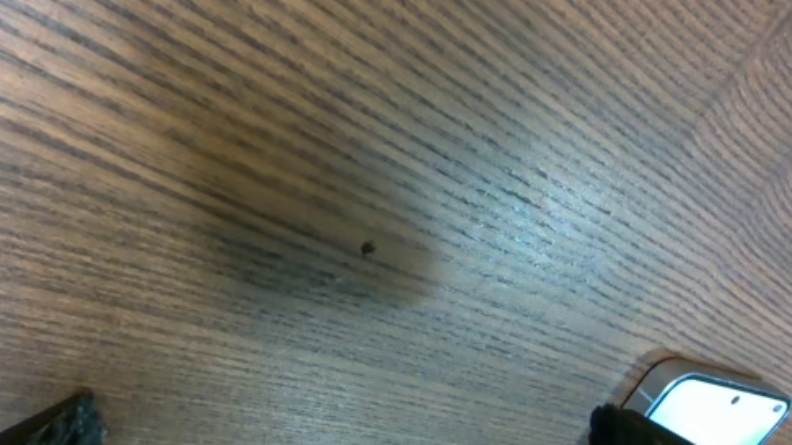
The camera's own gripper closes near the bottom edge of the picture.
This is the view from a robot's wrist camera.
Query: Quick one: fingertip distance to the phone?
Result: 13.1 centimeters
